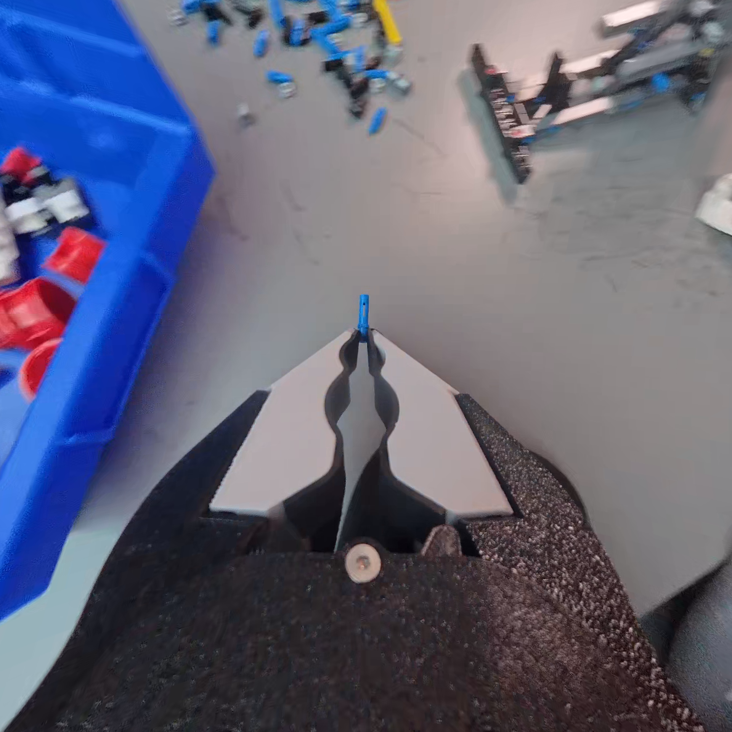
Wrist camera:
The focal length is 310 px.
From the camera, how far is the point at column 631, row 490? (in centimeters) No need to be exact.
Depth: 18 cm.
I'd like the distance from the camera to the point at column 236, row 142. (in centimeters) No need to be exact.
That's 20 cm.
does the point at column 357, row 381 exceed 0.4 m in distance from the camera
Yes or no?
no
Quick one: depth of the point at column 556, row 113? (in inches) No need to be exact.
I'd estimate 8 in.
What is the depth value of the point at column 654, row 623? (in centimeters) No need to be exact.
Depth: 19 cm.
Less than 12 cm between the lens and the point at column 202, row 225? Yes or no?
no
